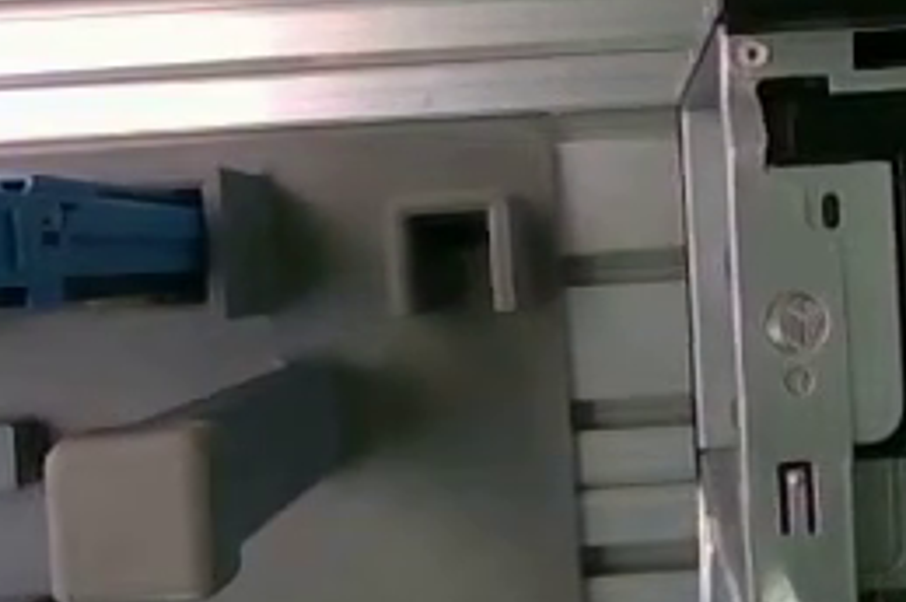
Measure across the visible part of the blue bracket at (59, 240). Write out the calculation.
Physical size ≈ 2.3 cm
Opposite edges: (59, 180), (59, 302)
Apparent size = 302 − 180 = 122 px
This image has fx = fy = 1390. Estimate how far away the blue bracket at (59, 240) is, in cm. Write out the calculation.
Distance = focal length × physical size ÷ apparent size = 1390 × 2.3 ÷ 122 = 26.2 cm
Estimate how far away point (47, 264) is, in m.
0.250
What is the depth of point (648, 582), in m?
0.378
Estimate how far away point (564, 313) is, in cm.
37.6
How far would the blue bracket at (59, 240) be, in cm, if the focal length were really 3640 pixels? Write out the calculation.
Distance = focal length × physical size ÷ apparent size = 3640 × 2.3 ÷ 122 = 68.6 cm
